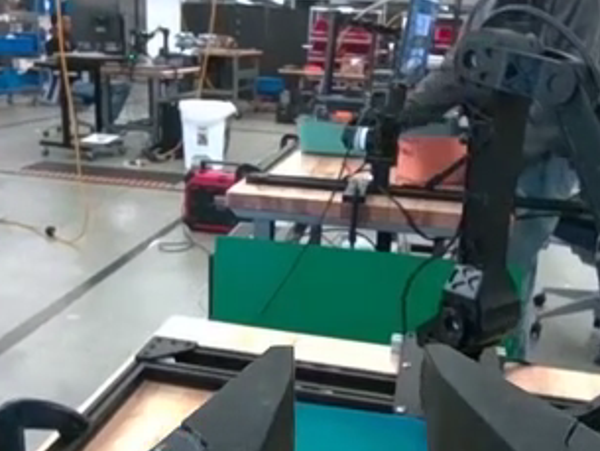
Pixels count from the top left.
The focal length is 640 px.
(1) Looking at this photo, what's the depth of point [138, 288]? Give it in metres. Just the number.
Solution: 3.40
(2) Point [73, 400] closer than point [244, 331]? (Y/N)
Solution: N
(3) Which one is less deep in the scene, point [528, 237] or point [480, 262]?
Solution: point [480, 262]
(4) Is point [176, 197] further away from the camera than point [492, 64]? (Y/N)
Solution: Y
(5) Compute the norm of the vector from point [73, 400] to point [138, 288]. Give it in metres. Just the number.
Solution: 1.10
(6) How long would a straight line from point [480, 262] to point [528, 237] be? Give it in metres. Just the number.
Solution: 1.26
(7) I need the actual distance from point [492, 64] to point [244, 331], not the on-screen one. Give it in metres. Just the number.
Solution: 0.49
